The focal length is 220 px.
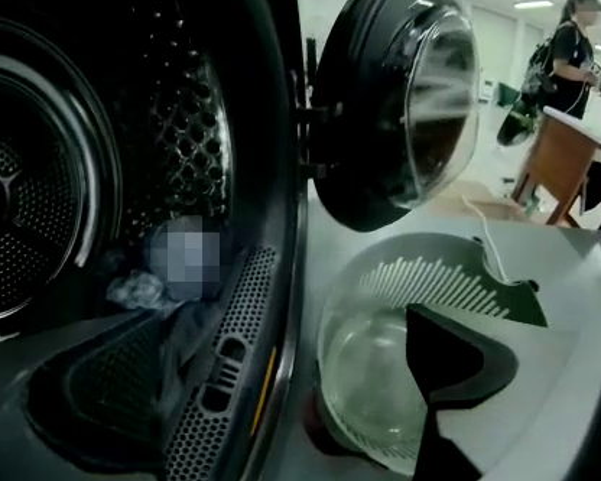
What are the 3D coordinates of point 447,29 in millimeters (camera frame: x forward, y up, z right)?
(178, 265, 204)

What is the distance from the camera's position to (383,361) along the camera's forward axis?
19.03 inches

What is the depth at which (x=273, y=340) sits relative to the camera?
0.825 feet

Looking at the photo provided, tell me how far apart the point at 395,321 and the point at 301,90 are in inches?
21.73

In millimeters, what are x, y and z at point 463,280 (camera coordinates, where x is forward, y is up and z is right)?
(381, -87, 314)

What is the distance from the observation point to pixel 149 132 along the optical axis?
0.323 metres

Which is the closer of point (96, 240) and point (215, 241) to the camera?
point (215, 241)

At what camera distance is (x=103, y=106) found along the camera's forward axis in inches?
11.49

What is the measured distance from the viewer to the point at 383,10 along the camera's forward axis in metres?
0.142

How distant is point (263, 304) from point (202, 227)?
0.151 metres

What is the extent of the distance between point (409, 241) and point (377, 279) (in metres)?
0.100

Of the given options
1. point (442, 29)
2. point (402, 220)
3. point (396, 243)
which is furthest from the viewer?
point (402, 220)

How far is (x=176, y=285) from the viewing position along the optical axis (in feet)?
0.952

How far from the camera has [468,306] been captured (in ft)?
1.266

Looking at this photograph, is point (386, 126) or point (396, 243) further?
point (396, 243)

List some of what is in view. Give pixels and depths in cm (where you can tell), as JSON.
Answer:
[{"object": "clothing", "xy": [140, 291], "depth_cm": 28.7}, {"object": "person", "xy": [567, 54]}]

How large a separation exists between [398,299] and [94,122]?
771mm

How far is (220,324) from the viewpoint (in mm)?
220
